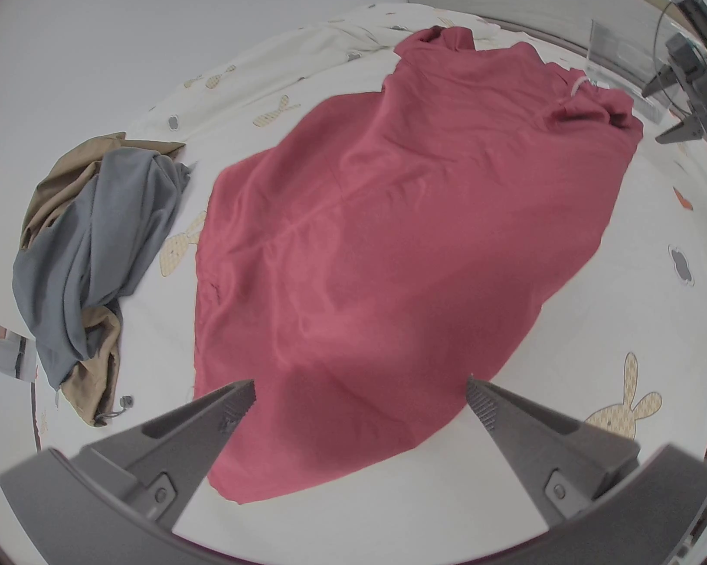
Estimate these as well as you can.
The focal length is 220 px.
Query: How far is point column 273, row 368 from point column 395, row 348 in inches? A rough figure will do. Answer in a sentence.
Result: Measured in 3D, the distance from point column 273, row 368 to point column 395, row 348 is 3 in.
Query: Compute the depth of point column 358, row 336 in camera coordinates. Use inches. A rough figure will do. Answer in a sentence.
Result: Looking through the camera, point column 358, row 336 is about 5 in away.
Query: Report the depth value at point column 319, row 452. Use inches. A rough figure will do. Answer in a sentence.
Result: Point column 319, row 452 has a depth from the camera of 4 in.
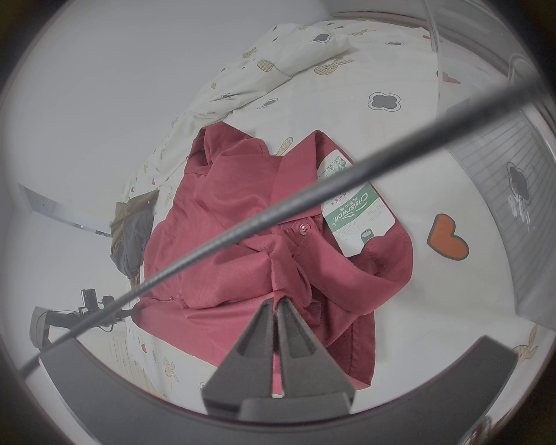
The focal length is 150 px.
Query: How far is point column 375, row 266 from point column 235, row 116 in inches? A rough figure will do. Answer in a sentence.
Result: Measured in 3D, the distance from point column 375, row 266 to point column 235, row 116 is 18 in.
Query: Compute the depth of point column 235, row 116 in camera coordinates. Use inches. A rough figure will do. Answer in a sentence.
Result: Looking through the camera, point column 235, row 116 is about 14 in away.
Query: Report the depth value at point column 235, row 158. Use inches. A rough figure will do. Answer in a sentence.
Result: Point column 235, row 158 has a depth from the camera of 7 in.
